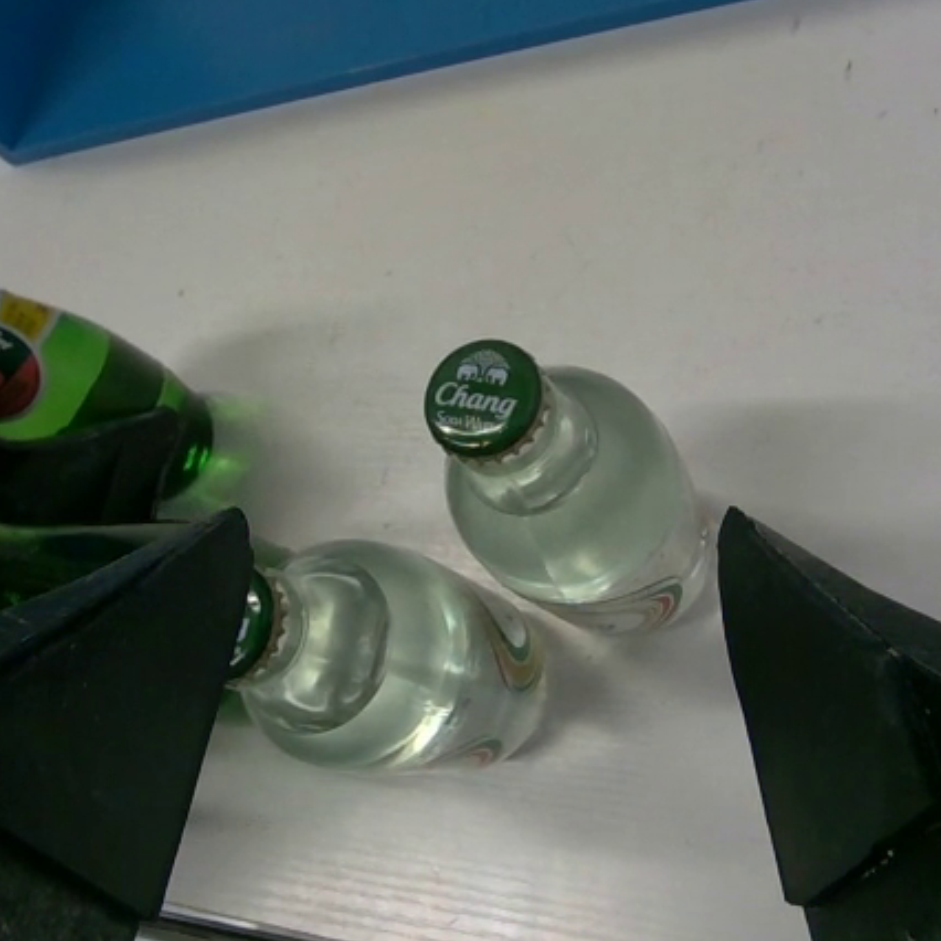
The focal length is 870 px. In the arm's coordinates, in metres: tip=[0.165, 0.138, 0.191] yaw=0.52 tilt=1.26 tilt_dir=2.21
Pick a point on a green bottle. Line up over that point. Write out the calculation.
Green bottle: pixel (18, 367)
Where the gripper would land: (670, 656)
Error right in the image ≈ -0.216 m
Error up in the image ≈ 0.097 m
Image right, in the arm's axes = (cos(yaw), sin(yaw)) = (cos(0.52), sin(0.52)) = (0.868, 0.497)
Image up, in the arm's axes = (-sin(yaw), cos(yaw)) = (-0.497, 0.868)
Move = error right · image right + error up · image up = -0.216 · (0.868, 0.497) + 0.097 · (-0.497, 0.868) = (-0.236, -0.023) m
Goal = tip + move = (0.165, 0.138) + (-0.236, -0.023) = (-0.071, 0.115) m
Distance to move = √((-0.236)² + (-0.023)²) = 0.237 m
Lined up before the move (within 0.02 m)? 0.237 ≥ 0.02, so no
